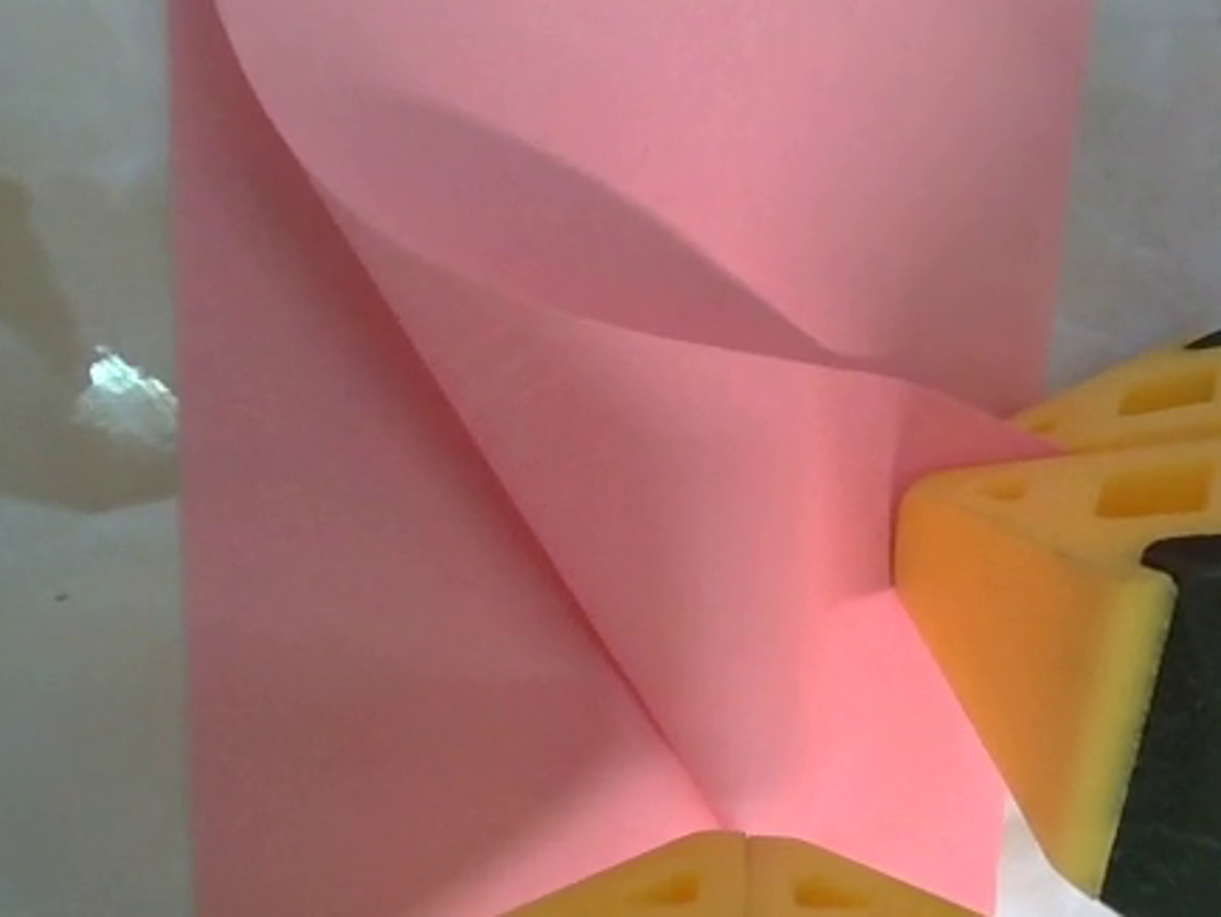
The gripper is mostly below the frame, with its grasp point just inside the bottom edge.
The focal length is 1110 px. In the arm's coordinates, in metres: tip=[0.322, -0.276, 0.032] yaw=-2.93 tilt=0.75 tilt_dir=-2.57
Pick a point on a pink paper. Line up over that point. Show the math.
Pink paper: pixel (623, 142)
Spot straight below the gripper: (626, 811)
Offset right in the picture ~ 0.002 m
Offset up in the picture ~ 0.062 m
Picture right, in the arm's axes = (cos(yaw), sin(yaw)) = (cos(-2.93), sin(-2.93)) = (-0.978, -0.210)
Picture up, in the arm's axes = (-sin(yaw), cos(yaw)) = (0.210, -0.978)
Move = offset right * picture right + offset up * picture up = 0.002 * (-0.978, -0.210) + 0.062 * (0.210, -0.978) = (0.011, -0.061) m
Goal = tip + move = (0.322, -0.276) + (0.011, -0.061) = (0.333, -0.337) m
Distance to move = sqrt(0.011**2 + (-0.061)**2) = 0.062 m
Lined up to begin with (within 0.02 m)? 0.062 >= 0.02, so no
